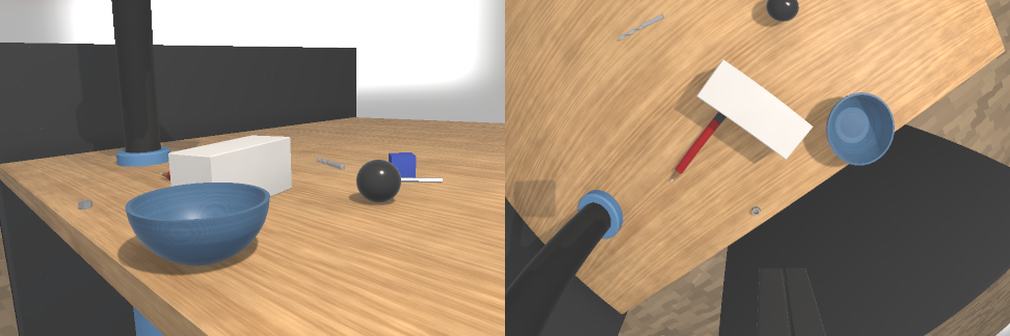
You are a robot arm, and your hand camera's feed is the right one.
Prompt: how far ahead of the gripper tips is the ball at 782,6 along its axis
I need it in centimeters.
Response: 26.8 cm.

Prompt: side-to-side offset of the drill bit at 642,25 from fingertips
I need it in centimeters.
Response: 16.8 cm to the left.

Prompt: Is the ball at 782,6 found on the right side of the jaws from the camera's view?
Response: Yes.

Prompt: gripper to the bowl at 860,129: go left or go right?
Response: Right.

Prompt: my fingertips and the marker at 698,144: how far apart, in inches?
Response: 12.0 in.

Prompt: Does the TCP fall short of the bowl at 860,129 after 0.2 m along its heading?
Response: Yes.

